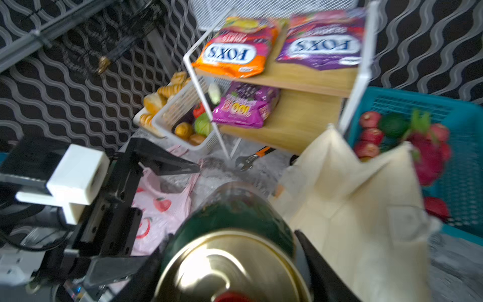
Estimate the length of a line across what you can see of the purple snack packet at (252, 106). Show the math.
Actual span ~ 12.5 cm
Opposite edges: (220, 101), (272, 109)
Span in the image = sqrt((272 - 220)**2 + (109 - 101)**2) = 53 px
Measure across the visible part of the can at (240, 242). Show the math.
Actual span ~ 5.4 cm
Opposite edges: (169, 242), (295, 242)
Span in the image = 295 - 169 = 126 px
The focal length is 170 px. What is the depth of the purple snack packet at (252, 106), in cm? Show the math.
Depth = focal length * actual span / span in the image = 170 * 12.5 / 53 = 40.1 cm
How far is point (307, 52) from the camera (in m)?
0.253
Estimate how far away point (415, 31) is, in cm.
39.6
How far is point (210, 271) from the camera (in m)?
0.064
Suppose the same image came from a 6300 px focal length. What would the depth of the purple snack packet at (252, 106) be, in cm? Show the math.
Depth = focal length * actual span / span in the image = 6300 * 12.5 / 53 = 1485.8 cm
